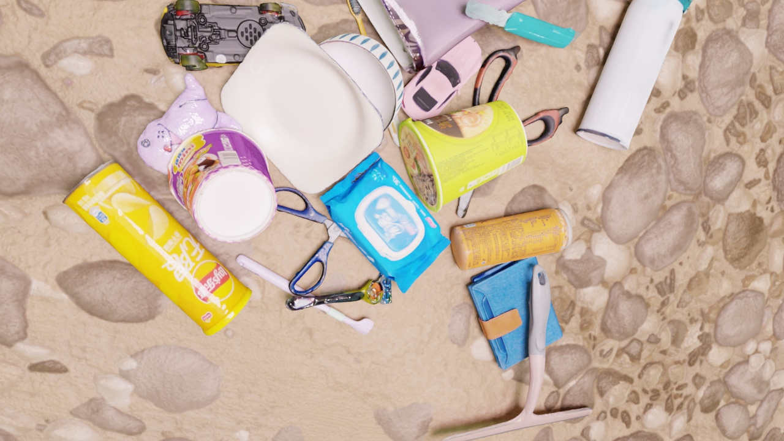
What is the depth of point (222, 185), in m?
0.554
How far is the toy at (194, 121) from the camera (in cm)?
62.6
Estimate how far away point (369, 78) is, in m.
0.599
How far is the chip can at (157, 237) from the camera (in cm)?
62.9
